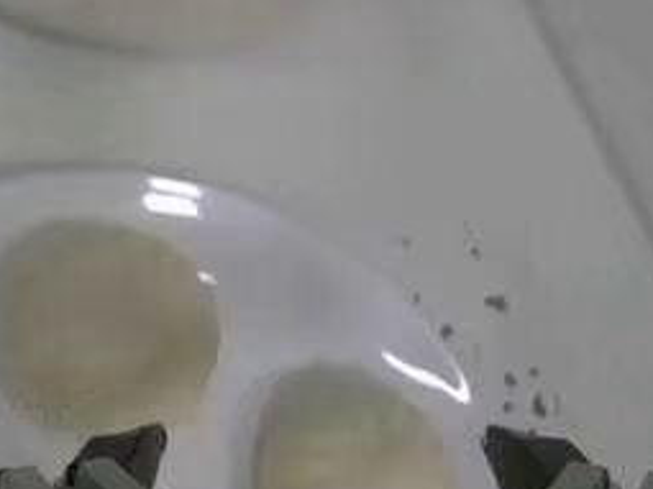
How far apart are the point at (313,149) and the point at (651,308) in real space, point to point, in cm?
roughly 22.9 centimeters

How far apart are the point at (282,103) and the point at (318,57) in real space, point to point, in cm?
roughly 4.7 centimeters

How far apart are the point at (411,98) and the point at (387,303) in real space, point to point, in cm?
roughly 16.7 centimeters

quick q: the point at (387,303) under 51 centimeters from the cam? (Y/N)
Y

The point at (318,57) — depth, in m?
The point at (318,57) sits about 0.472 meters away.

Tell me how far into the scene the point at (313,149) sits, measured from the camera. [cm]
That's 43.4 centimeters.

